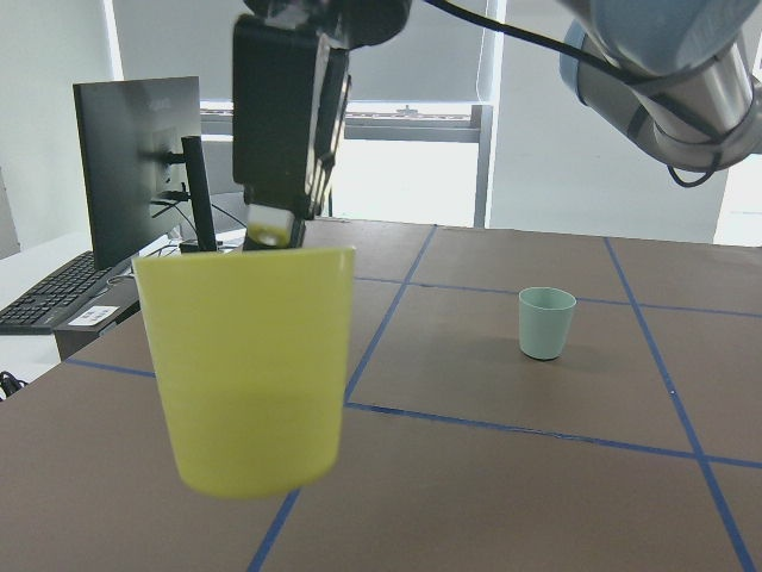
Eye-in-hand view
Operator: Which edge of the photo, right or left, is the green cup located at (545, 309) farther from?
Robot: left
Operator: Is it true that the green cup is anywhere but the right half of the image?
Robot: no
